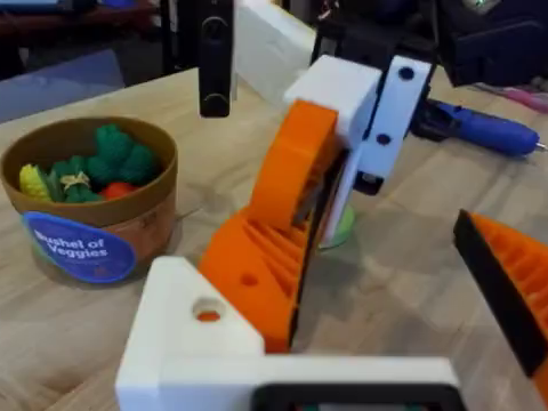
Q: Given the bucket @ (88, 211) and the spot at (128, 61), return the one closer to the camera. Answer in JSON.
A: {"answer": "bucket @ (88, 211)"}
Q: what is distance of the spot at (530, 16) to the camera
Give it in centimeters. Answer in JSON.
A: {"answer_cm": 28.6}
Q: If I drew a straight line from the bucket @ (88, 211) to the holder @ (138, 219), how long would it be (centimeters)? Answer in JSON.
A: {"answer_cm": 4.0}
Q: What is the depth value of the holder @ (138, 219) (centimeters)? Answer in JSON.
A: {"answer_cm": 31.8}
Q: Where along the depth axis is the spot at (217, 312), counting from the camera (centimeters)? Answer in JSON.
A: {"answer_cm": 10.6}
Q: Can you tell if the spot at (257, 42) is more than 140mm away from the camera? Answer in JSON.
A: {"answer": true}
